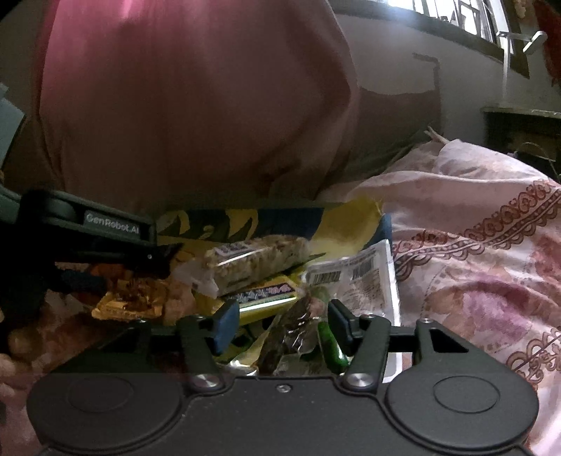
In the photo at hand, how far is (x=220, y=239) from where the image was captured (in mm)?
370

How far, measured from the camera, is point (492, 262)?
212 mm

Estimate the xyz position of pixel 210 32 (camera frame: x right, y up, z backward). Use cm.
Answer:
(-15.4, 44.2, -40.4)

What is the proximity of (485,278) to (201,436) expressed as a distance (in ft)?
0.831

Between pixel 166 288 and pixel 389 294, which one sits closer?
pixel 389 294

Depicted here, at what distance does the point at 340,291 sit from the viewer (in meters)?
0.237

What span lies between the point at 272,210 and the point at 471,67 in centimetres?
85.1

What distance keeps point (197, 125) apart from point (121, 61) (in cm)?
31.2

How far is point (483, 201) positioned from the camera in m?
0.265

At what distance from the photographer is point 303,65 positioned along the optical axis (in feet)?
1.419

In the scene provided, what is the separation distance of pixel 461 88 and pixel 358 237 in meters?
0.735

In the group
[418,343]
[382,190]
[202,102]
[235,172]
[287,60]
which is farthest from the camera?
[235,172]

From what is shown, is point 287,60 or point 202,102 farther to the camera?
point 202,102

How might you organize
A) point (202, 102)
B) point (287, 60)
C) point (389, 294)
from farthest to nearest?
1. point (202, 102)
2. point (287, 60)
3. point (389, 294)

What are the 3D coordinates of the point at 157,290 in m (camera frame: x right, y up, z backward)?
(-0.130, -0.051, -0.245)

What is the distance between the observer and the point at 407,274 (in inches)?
9.45

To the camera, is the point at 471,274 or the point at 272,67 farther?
the point at 272,67

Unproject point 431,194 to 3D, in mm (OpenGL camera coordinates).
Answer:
(200, 64, -309)

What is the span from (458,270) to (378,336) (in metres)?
0.188

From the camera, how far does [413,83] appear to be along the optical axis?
1.929 ft

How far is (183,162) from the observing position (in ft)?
1.828

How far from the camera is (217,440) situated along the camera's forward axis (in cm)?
3.8

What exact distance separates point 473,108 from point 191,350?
0.971 metres
